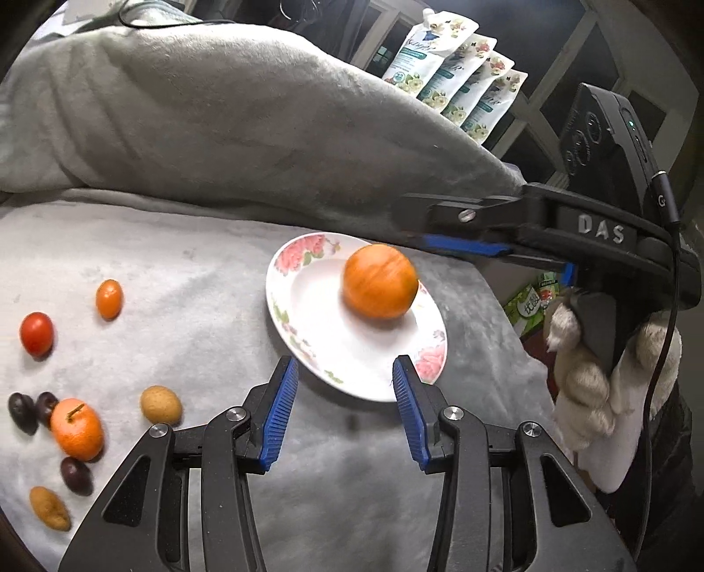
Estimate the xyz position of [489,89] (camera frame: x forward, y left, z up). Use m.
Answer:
(0.389, -0.303, 0.431)

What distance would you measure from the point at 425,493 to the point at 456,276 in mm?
337

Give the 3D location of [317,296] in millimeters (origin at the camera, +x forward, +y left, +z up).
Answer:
(249, 27, -4)

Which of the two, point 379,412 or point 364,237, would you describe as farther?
point 364,237

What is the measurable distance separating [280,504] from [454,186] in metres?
0.394

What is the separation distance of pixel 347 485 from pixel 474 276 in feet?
1.332

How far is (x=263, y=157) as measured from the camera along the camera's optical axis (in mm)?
225

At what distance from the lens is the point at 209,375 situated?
0.532ft

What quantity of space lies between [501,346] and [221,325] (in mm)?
367

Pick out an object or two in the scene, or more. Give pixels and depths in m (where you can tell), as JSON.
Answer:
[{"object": "tomato", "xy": [36, 333]}, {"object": "grey blanket", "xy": [132, 264], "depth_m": 0.178}, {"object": "kumquat", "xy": [109, 299]}, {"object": "tangerine", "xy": [77, 427]}]

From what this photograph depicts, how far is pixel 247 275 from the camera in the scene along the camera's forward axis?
0.762 ft

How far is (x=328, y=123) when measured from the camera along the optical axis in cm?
21.7

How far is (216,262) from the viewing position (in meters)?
0.225

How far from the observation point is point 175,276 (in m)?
0.195

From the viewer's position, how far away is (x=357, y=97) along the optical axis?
20.7 centimetres

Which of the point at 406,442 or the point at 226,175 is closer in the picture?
the point at 406,442

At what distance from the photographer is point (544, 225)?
0.070 meters

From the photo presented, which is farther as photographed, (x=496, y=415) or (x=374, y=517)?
(x=496, y=415)
